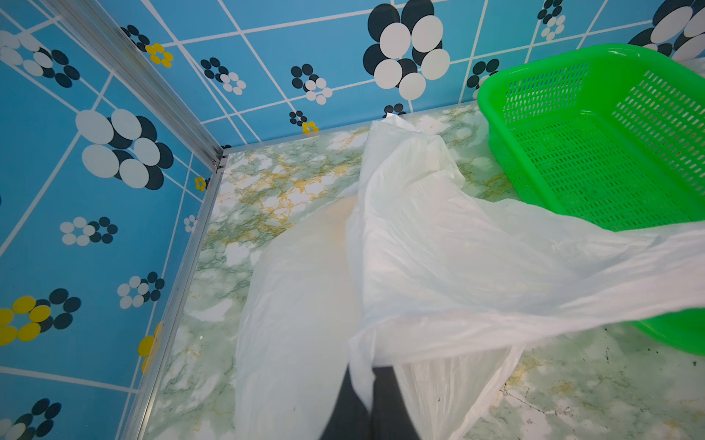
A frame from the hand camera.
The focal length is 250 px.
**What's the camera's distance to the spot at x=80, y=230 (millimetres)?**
approx. 333 mm

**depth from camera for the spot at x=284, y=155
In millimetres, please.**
approx. 517 mm

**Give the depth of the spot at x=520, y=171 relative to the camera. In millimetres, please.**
approx. 314 mm

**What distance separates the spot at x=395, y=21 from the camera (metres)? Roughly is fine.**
approx. 0.41 m

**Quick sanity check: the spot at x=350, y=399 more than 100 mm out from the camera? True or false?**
false

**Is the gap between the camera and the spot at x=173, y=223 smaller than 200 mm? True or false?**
false

